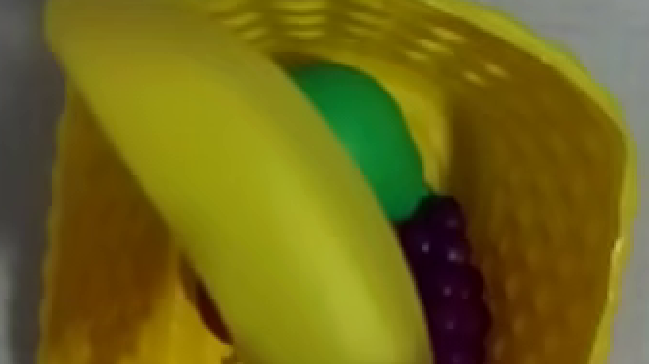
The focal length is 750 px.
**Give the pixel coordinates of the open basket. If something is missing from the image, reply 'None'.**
(x=551, y=172)

